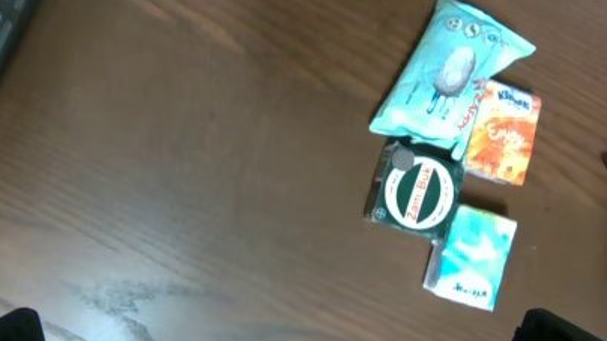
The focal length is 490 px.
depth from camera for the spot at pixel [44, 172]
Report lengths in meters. 0.358 m
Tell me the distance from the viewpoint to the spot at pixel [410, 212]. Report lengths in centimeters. 38.5 cm
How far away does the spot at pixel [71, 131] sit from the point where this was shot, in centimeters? 36.1 cm
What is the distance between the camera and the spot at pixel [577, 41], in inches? 17.3 in
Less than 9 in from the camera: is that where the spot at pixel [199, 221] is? No
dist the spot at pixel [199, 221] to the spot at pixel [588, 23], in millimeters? 378 mm
